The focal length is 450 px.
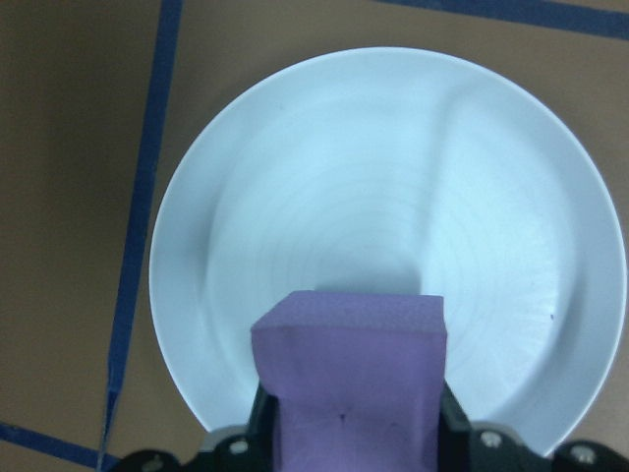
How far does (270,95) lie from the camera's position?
0.186 m

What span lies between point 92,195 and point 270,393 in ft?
0.453

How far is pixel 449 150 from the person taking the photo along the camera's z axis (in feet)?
0.612

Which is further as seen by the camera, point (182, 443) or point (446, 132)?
point (182, 443)

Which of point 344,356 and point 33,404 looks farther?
point 33,404

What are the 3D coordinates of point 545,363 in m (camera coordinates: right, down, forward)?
(0.094, 0.053, 0.187)

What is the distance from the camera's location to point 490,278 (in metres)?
0.190

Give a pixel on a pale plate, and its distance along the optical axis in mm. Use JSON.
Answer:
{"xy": [324, 176], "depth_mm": 195}

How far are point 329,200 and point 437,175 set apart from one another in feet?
0.152

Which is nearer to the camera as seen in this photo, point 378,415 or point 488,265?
point 378,415

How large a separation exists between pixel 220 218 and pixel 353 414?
0.349ft

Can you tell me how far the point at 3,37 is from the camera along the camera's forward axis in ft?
0.705

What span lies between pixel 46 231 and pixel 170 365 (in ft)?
0.304

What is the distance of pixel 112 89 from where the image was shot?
0.209 m

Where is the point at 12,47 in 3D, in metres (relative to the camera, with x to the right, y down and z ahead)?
(-0.146, -0.089, 0.215)

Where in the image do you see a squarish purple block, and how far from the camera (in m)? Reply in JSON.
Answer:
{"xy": [349, 333], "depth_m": 0.132}

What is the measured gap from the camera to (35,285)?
0.226 m

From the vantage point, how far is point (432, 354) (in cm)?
12.7

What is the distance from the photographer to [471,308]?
0.192 m
